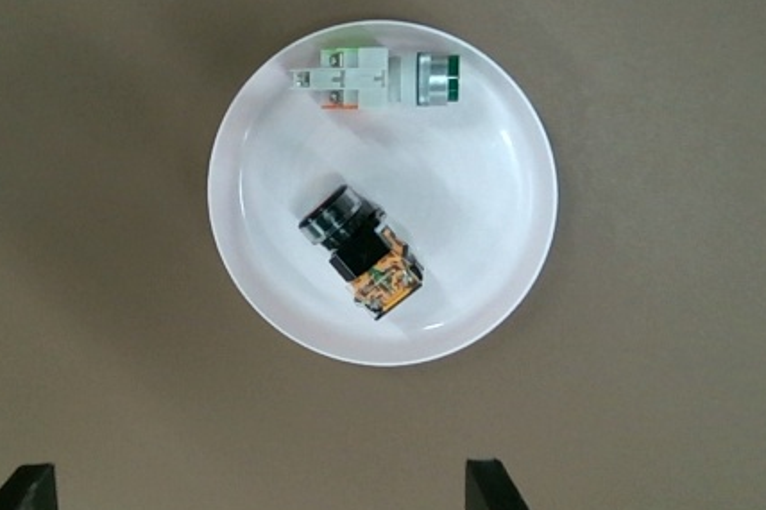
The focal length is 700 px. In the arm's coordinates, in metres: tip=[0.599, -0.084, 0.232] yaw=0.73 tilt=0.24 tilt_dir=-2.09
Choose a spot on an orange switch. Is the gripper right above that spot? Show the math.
Orange switch: at (364, 255)
Going straight down, the gripper lands at: (373, 260)
Error right in the picture ≈ -0.004 m
Error up in the picture ≈ 0.003 m
Picture right, in the arm's axes = (cos(yaw), sin(yaw)) = (cos(0.73), sin(0.73)) = (0.745, 0.667)
Picture up, in the arm's axes = (-sin(yaw), cos(yaw)) = (-0.667, 0.745)
Move = error right × picture right + error up × picture up = -0.004 × (0.745, 0.667) + 0.003 × (-0.667, 0.745) = (-0.005, 0.000) m
Goal = tip + move = (0.599, -0.084) + (-0.005, 0.000) = (0.594, -0.084) m
Length of the move = √((-0.005)² + 0.000²) = 0.005 m
Lined up (within 0.02 m)? 0.005 < 0.02, so yes
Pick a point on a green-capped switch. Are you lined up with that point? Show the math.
Green-capped switch: at (374, 76)
Going straight down, the gripper lands at: (373, 260)
Error right in the picture ≈ 0.002 m
Error up in the picture ≈ 0.095 m
Picture right, in the arm's axes = (cos(yaw), sin(yaw)) = (cos(0.73), sin(0.73)) = (0.745, 0.667)
Picture up, in the arm's axes = (-sin(yaw), cos(yaw)) = (-0.667, 0.745)
Move = error right × picture right + error up × picture up = 0.002 × (0.745, 0.667) + 0.095 × (-0.667, 0.745) = (-0.062, 0.072) m
Goal = tip + move = (0.599, -0.084) + (-0.062, 0.072) = (0.537, -0.012) m
Length of the move = √((-0.062)² + 0.072²) = 0.095 m
Lined up (within 0.02 m)? 0.095 ≥ 0.02, so no
